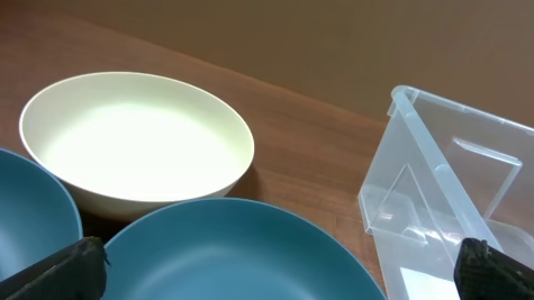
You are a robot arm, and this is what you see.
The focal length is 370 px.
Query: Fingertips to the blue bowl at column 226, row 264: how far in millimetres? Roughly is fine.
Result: 209 mm
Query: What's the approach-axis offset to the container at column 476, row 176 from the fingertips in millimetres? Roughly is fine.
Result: 304 mm
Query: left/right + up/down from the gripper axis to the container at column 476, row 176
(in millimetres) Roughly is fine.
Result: Right 238 mm; down 180 mm
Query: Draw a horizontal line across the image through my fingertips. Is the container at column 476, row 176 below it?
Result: No
